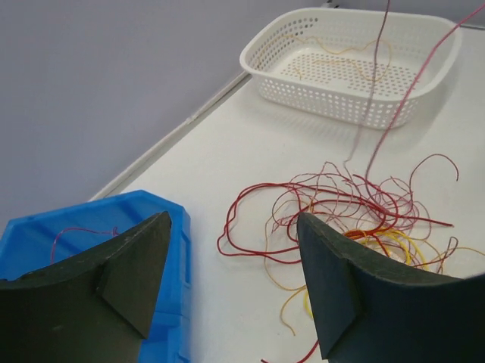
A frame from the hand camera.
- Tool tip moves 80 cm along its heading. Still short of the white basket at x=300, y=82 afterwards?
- no
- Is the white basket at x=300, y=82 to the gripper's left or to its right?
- right
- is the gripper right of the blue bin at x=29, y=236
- yes
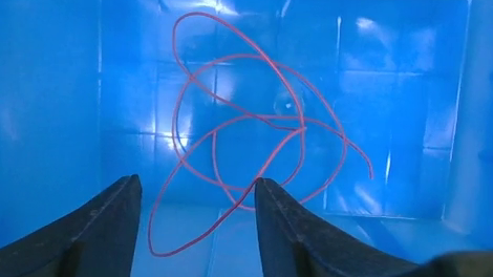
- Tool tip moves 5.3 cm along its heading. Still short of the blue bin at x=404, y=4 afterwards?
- yes
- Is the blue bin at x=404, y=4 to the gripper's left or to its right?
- right
